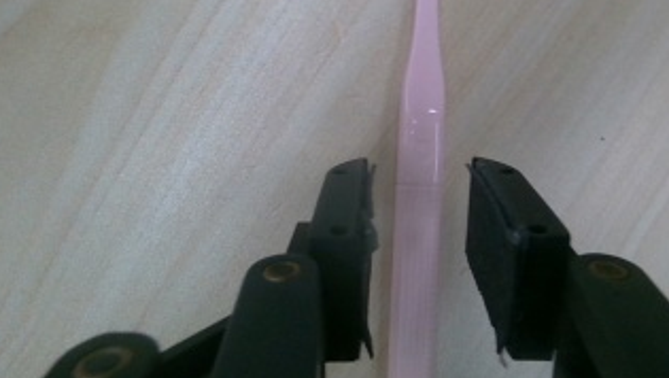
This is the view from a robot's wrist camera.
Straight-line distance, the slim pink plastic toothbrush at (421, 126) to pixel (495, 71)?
1.1 inches

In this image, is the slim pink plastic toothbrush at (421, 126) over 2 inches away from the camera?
Yes

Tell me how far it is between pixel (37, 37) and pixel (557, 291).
5.3 inches

